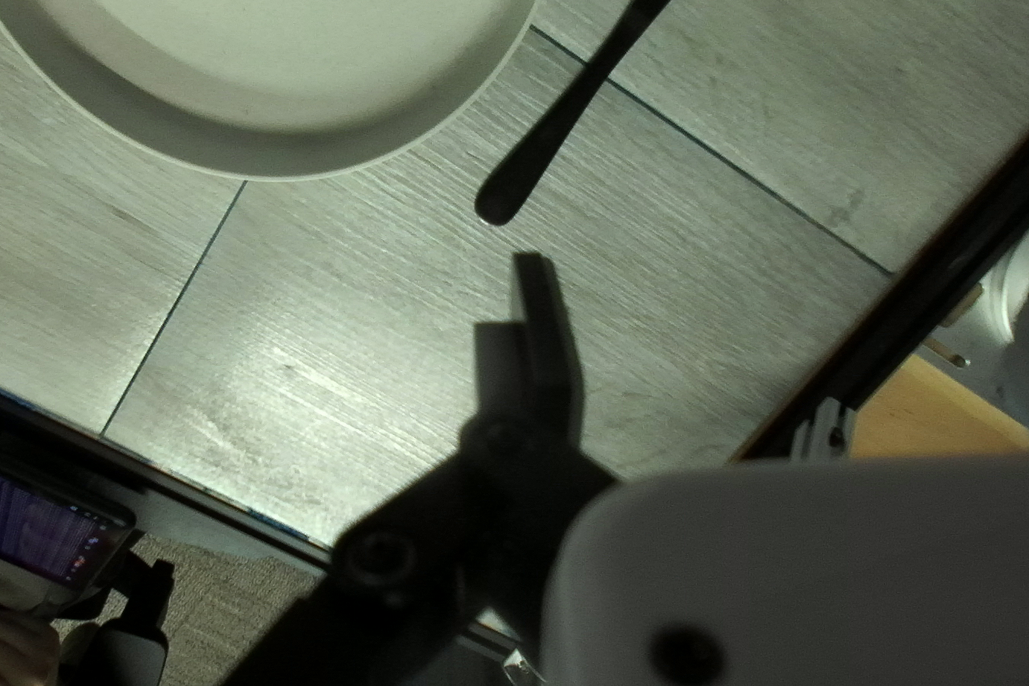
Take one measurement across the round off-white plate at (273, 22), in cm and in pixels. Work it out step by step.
Actual size ≈ 22.2 cm
Edge pixels: (6, 30), (524, 30)
Size in the image = 524 − 6 = 518 px
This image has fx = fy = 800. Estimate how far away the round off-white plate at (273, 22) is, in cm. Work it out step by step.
Distance from the camera = focal length × actual size / size in the image = 800 × 22.2 / 518 = 34.3 cm
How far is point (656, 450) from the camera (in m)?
0.459
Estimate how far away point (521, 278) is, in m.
0.137
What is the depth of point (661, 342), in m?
0.433
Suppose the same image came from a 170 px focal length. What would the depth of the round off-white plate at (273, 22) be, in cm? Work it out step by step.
Distance from the camera = focal length × actual size / size in the image = 170 × 22.2 / 518 = 7.3 cm
